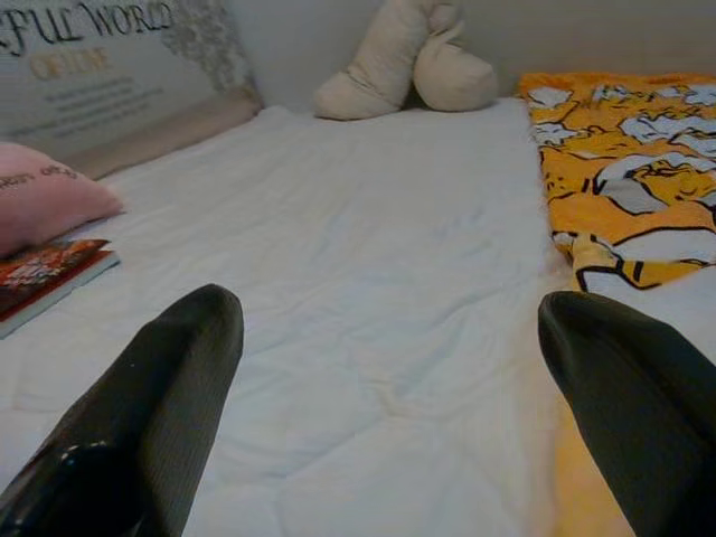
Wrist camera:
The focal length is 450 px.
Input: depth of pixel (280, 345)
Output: Close to 37.8 cm.
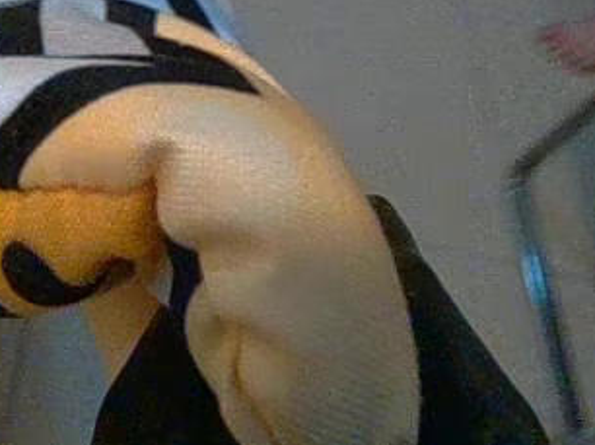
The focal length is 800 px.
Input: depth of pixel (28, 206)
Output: Close to 6.6 cm.
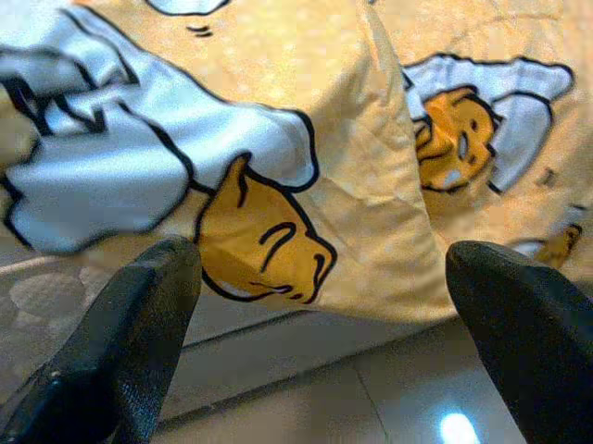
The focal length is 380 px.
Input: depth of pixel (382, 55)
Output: Close to 33.5 cm.
